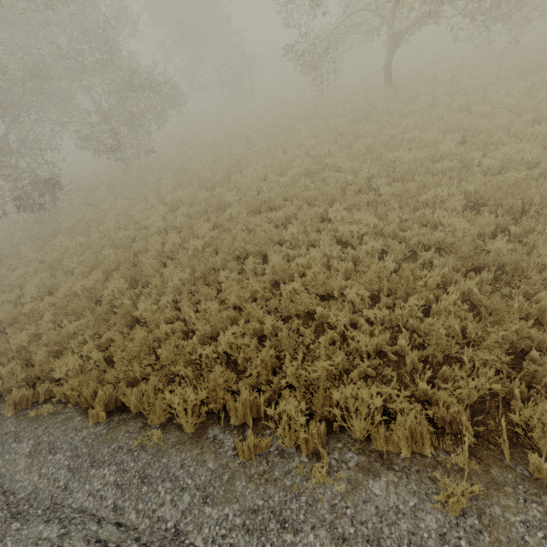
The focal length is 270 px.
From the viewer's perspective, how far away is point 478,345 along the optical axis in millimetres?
4051

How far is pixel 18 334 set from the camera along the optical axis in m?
7.16

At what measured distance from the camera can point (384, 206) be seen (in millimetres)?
6961

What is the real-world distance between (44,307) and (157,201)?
5940 mm

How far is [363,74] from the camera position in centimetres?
1967

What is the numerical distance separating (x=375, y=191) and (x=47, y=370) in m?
9.63

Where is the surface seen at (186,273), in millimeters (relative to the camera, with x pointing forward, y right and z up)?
(7043, -2234, 11)

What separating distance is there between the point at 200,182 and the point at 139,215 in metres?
2.98

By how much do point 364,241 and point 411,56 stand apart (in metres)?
19.6

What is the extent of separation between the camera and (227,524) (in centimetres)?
306

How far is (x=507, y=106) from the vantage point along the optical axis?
9219 millimetres

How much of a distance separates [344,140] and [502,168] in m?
5.80

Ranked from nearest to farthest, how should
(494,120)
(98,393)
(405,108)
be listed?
(98,393), (494,120), (405,108)

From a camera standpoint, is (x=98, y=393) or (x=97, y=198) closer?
(x=98, y=393)

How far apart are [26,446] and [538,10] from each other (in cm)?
2054

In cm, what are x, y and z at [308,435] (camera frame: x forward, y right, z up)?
(343, 45, -203)

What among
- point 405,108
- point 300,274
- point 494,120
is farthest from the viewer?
point 405,108

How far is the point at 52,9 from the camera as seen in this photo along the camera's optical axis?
37.9ft

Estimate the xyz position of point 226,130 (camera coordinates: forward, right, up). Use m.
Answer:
(18.92, -3.28, 9.90)

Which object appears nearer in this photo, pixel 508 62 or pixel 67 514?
pixel 67 514

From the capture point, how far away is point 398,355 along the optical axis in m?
4.42

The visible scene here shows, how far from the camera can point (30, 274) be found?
1012 cm

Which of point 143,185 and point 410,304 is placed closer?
point 410,304
